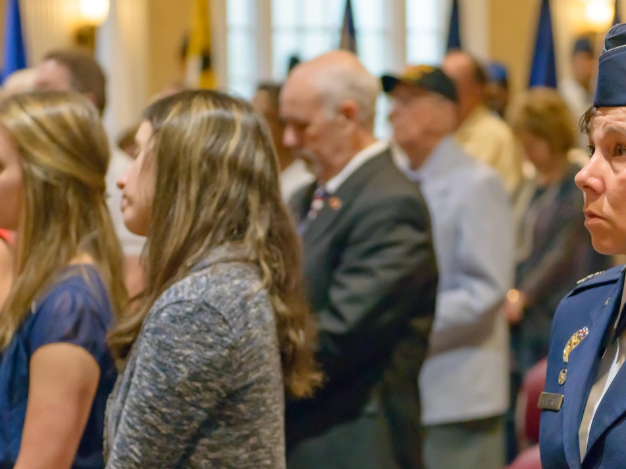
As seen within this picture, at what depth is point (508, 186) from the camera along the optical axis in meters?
5.99

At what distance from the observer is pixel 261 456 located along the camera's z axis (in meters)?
1.90

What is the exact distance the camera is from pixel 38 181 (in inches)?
91.9

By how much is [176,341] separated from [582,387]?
1.88 feet

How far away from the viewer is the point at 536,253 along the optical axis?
18.0 feet

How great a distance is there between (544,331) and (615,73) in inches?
152

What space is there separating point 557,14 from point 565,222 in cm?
540

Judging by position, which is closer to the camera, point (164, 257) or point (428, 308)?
point (164, 257)

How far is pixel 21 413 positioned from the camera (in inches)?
89.0

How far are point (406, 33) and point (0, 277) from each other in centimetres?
840

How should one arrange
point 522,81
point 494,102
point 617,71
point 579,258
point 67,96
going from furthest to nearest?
point 522,81
point 494,102
point 579,258
point 67,96
point 617,71

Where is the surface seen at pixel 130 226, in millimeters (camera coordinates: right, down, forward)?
(-279, -12, 2058)

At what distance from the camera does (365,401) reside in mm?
2984

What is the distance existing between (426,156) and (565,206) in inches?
51.3

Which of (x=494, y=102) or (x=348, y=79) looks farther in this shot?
(x=494, y=102)

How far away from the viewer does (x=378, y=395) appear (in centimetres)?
301

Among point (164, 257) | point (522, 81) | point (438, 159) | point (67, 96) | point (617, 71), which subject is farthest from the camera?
point (522, 81)

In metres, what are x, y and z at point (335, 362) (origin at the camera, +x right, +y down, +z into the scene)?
(0.05, 0.28, 2.94)

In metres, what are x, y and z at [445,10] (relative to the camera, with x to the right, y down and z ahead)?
(1.05, -1.76, 10.63)

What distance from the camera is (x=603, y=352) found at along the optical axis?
158 cm

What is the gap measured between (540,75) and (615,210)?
7539 millimetres

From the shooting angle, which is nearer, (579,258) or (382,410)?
(382,410)

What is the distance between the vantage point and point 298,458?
2933mm
